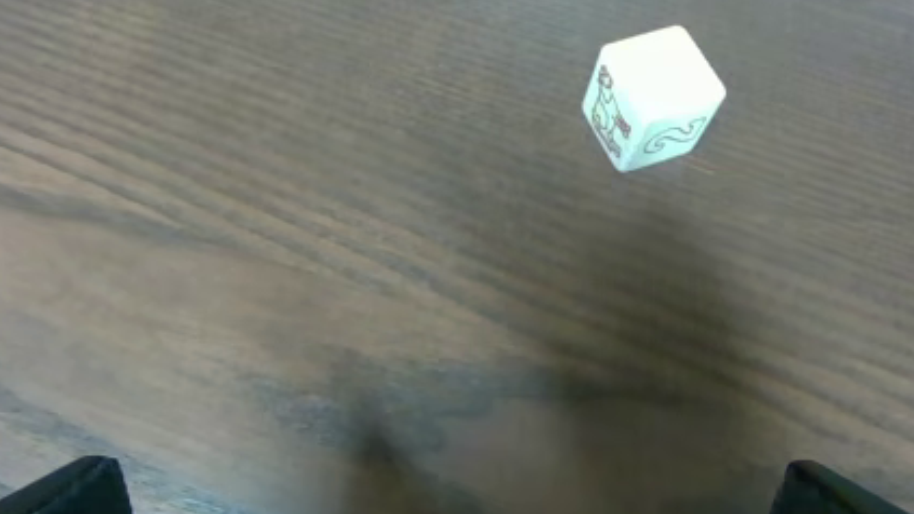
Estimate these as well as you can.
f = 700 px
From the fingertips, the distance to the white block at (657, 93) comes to 0.152 metres.
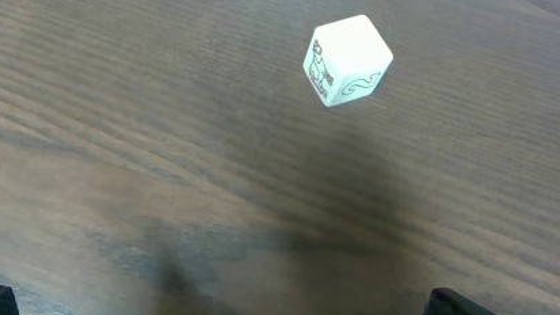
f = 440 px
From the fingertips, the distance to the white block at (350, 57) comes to 0.152 metres.
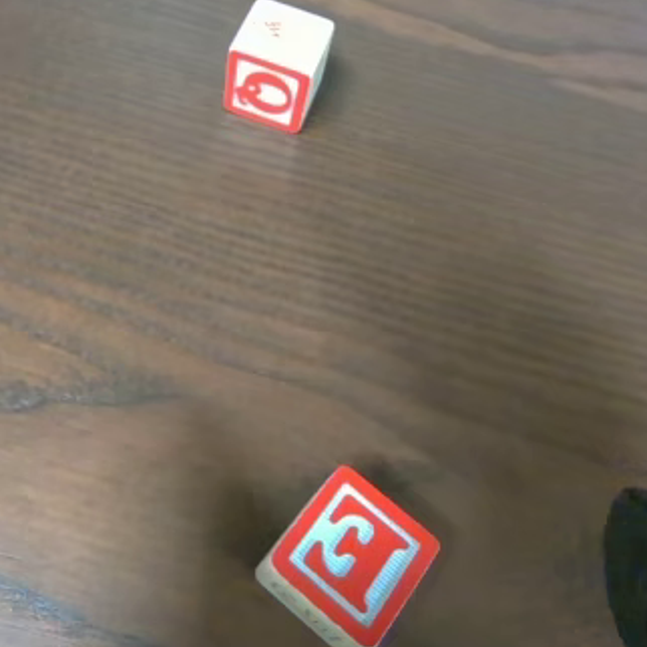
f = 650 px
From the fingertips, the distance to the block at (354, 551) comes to 0.062 metres.
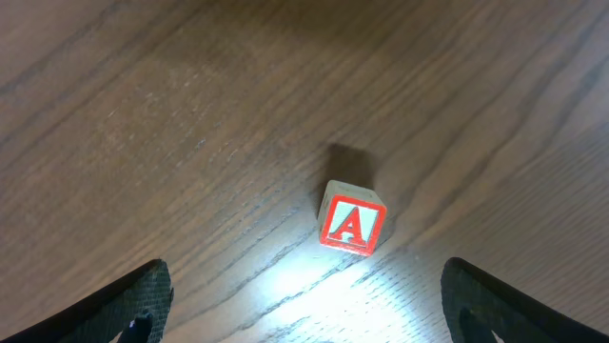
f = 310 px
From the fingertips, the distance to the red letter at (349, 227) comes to 0.073 metres.
